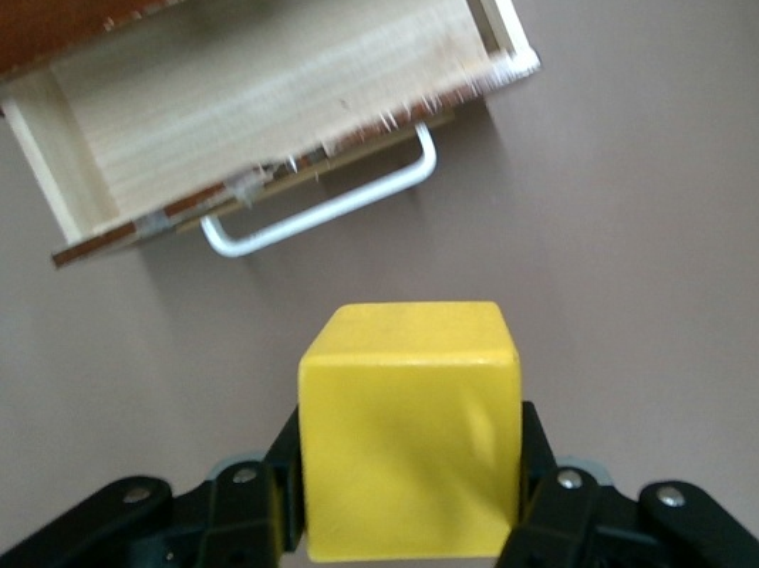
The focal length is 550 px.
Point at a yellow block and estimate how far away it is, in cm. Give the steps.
Location: (412, 384)
Edges: (302, 434), (519, 427)
Span in the image = √((519 − 302)² + (434 − 427)²) = 217 px
Actual span ≈ 4.9 cm
Distance from the camera = focal length × actual span ÷ span in the image = 550 × 4.9 ÷ 217 = 12.4 cm
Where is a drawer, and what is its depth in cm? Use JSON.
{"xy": [263, 81], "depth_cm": 39.3}
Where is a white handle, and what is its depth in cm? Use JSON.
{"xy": [232, 247], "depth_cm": 37.4}
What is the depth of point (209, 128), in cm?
39.6
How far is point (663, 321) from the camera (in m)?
0.524
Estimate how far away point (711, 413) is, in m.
0.529
